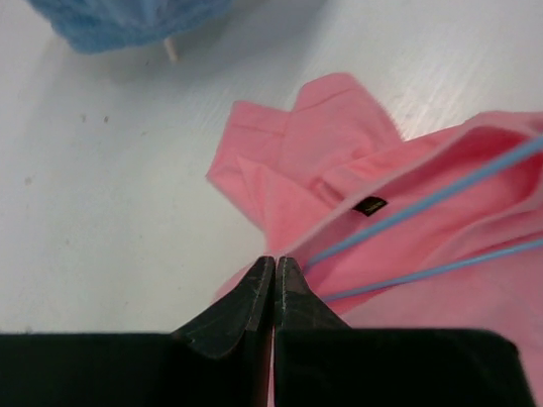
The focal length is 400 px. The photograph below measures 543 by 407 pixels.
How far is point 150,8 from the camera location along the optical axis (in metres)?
0.29

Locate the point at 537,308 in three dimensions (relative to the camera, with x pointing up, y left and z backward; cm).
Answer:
(-6.7, -17.1, -24.0)

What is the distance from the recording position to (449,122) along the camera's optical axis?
0.32 metres

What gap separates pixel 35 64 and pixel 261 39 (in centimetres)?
25.3

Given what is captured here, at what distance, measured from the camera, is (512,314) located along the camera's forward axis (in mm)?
237

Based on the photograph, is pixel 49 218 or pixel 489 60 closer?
pixel 489 60

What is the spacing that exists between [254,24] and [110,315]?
1.003 ft

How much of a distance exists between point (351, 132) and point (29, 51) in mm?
364

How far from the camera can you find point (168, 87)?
392mm

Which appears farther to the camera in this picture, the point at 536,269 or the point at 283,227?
the point at 283,227

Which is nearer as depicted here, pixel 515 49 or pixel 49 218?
pixel 515 49

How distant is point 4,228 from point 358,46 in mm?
397

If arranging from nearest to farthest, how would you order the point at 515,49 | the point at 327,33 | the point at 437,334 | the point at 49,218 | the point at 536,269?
the point at 437,334
the point at 536,269
the point at 515,49
the point at 327,33
the point at 49,218

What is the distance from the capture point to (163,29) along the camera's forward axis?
0.33 metres

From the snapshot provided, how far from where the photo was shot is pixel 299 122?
1.118 feet

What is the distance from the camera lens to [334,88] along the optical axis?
0.34 metres

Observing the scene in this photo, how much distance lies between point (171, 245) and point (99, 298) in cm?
8.9

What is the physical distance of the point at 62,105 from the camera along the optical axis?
16.64 inches

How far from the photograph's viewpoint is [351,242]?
26.1 cm

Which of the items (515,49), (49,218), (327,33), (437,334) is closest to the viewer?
(437,334)

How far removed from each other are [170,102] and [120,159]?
7.4cm

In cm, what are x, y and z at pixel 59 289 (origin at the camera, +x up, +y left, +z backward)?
(-8.5, 21.0, -39.3)

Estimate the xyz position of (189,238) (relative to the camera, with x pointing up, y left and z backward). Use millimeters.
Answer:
(-33, 75, -364)
